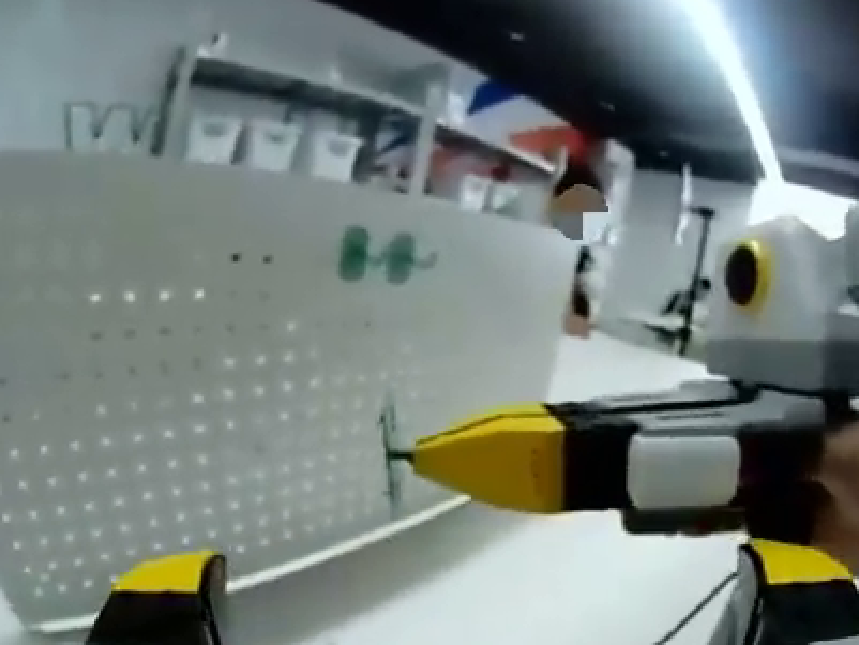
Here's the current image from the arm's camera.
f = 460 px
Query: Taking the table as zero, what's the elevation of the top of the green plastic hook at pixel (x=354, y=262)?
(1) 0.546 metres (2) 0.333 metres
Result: (2)
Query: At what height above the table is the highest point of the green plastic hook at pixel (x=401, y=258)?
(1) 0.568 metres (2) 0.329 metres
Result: (2)
